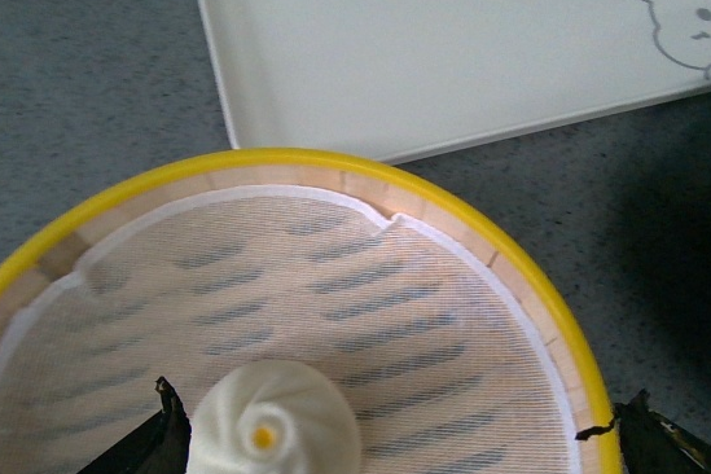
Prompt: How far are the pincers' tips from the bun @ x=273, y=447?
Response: 2.5 inches

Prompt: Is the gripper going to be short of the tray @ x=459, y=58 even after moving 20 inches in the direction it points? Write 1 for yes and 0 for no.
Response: 0

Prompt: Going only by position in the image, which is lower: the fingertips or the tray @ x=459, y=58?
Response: The fingertips

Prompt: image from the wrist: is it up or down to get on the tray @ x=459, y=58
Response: Up

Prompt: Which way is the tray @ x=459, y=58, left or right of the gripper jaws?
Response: Right

